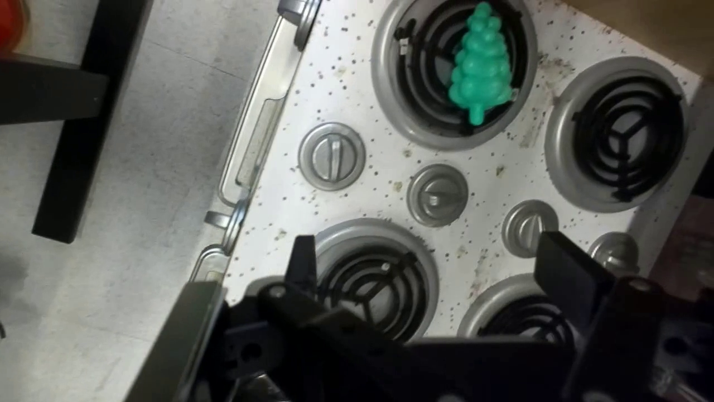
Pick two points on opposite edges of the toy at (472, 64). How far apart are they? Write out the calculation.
Real size: about 4.0 cm
Opposite edges: (452, 68), (510, 59)
Apparent size = sqrt((510 - 452)^2 + (68 - 59)^2) = 59 px
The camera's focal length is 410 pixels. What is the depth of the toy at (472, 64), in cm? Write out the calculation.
Distance from the camera = focal length * real size / apparent size = 410 * 4.0 / 59 = 27.8 cm
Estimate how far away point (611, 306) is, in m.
0.101
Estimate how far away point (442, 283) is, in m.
0.373
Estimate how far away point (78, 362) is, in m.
0.869
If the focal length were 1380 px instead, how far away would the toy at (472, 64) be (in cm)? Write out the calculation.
Distance from the camera = focal length * real size / apparent size = 1380 * 4.0 / 59 = 93.6 cm
